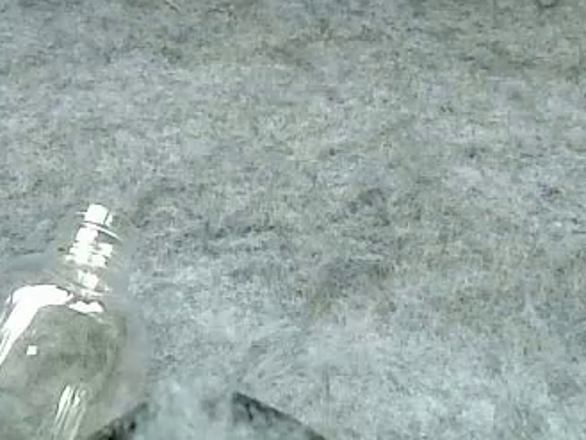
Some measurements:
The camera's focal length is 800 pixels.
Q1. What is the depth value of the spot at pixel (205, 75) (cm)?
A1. That's 24.0 cm.

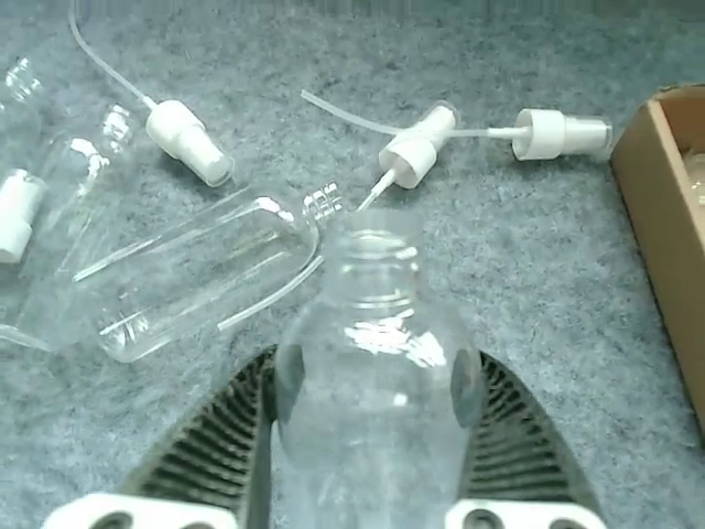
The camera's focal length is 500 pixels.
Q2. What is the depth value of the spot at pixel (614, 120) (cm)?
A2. That's 25.6 cm.

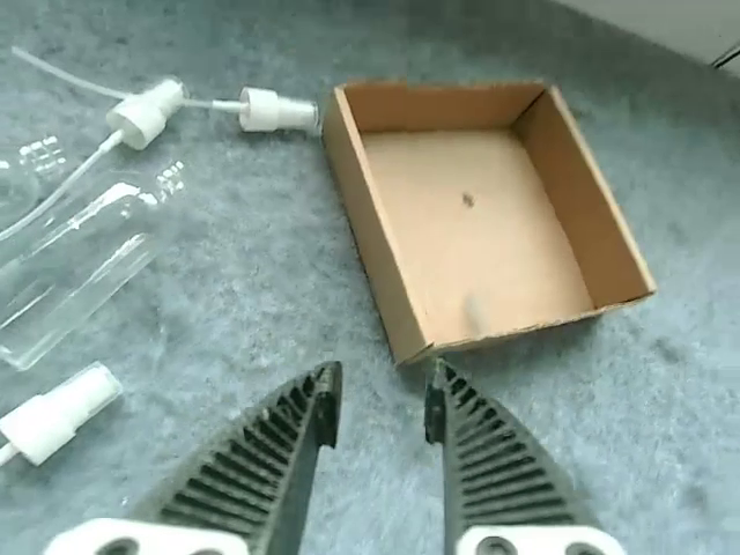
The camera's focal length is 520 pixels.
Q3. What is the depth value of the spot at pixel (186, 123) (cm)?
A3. That's 28.9 cm.

